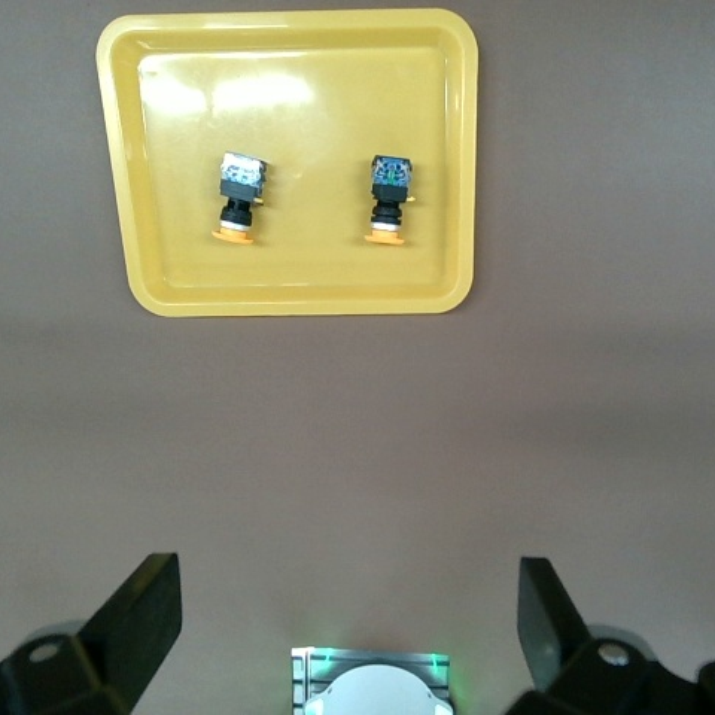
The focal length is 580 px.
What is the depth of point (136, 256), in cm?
55.4
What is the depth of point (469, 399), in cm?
61.7
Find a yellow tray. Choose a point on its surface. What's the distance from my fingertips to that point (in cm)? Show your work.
Where the fingertips would meet: at (356, 569), depth ≈ 16.4 cm
Yellow tray: at (312, 93), depth ≈ 53.5 cm
Forward = object depth − fingertip depth = 53.5 − 16.4 = 37.1 cm
Right of the fingertips ≈ -6.6 cm
Down from the fingertips ≈ -30.9 cm
Distance = √(forward² + right² + down²) = √(37.1² + (-6.6)² + (-30.9)²) = 48.7 cm
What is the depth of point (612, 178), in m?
0.550
